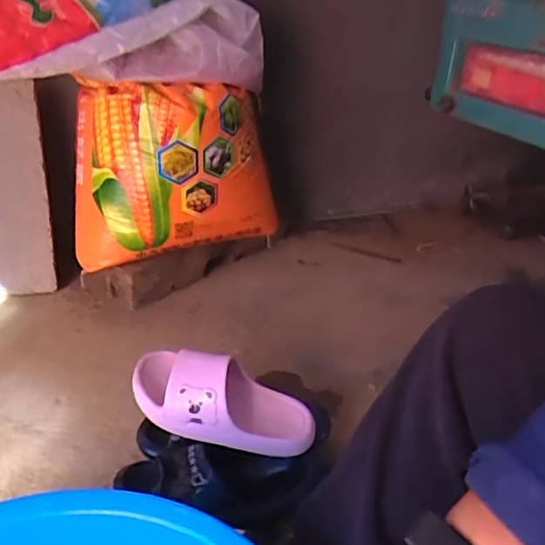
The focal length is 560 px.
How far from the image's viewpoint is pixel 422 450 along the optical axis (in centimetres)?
47.1

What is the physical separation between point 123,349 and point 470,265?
90.6 cm

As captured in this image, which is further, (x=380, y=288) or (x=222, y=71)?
(x=380, y=288)

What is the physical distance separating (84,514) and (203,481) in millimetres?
195

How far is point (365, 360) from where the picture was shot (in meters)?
1.042

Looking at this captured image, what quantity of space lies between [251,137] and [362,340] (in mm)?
449

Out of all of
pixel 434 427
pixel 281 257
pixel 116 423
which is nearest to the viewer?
pixel 434 427

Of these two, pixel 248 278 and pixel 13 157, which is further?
pixel 248 278

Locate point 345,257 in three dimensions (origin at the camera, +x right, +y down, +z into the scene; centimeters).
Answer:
(17.5, -3.7, 134.1)

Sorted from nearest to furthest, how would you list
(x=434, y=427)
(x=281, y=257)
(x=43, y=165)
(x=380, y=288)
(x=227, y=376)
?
(x=434, y=427) < (x=227, y=376) < (x=43, y=165) < (x=380, y=288) < (x=281, y=257)

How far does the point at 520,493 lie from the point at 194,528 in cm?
31.9

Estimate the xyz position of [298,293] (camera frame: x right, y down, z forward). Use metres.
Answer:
(0.055, 0.045, 1.189)

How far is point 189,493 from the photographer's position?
0.693 meters

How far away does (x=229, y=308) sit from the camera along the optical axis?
1146 millimetres

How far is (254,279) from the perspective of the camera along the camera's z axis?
47.82 inches

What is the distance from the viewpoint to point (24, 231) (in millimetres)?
1134

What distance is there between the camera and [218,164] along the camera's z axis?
1.033m

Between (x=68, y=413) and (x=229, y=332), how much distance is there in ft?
1.108

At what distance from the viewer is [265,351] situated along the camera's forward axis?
3.443 feet

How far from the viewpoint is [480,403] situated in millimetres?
466

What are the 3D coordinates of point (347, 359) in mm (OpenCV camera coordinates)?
(141, 164, 1047)

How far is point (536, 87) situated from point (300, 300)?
1.903ft

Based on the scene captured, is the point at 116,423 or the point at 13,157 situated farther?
the point at 13,157
